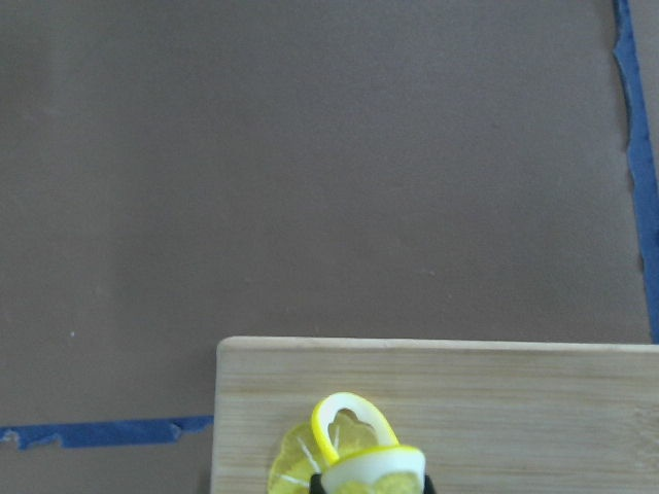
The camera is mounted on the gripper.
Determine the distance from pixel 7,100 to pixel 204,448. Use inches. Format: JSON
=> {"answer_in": 7.1}
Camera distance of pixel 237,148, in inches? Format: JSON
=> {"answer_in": 8.2}
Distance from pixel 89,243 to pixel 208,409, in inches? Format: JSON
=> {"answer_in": 3.5}
